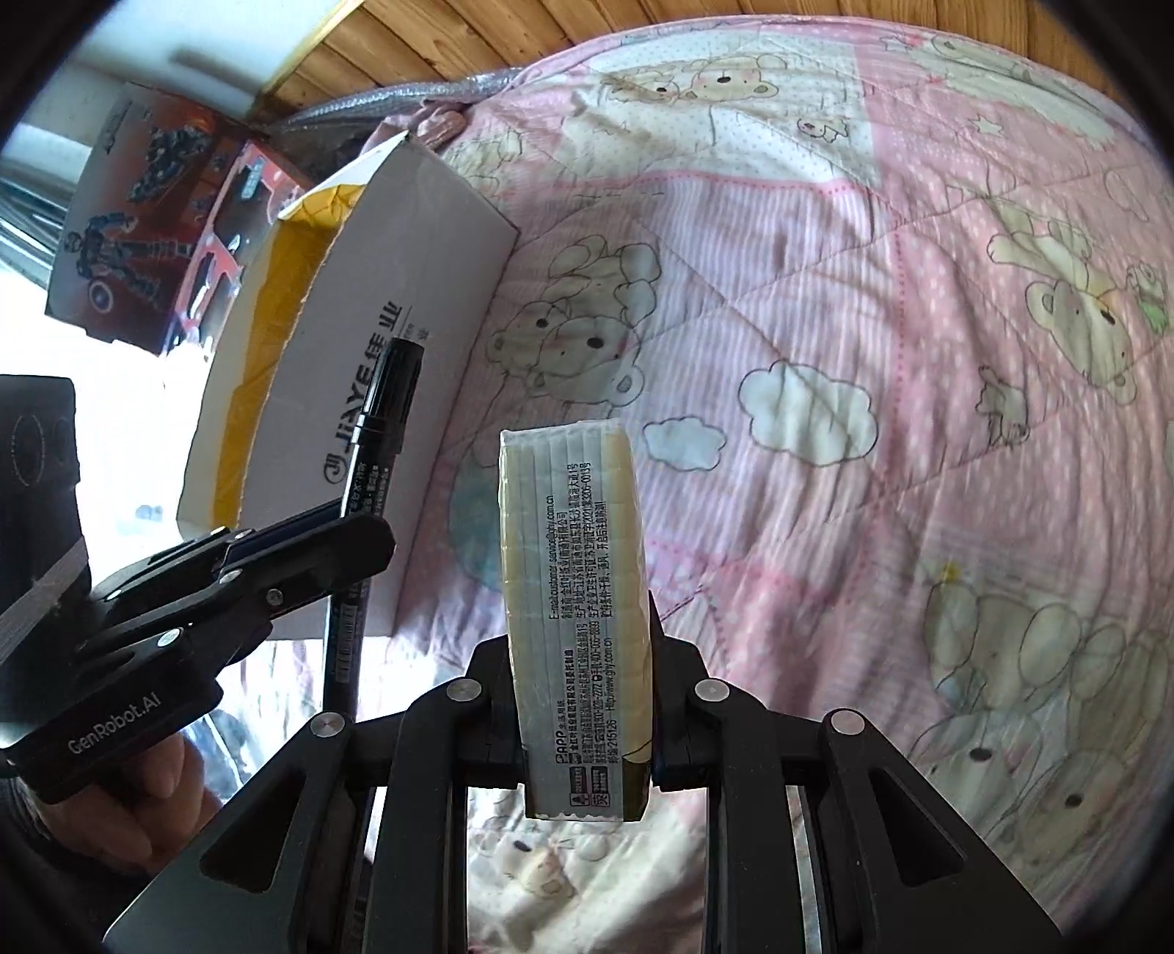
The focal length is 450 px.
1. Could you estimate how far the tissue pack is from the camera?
~0.074 meters
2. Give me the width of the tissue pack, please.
~0.025 meters
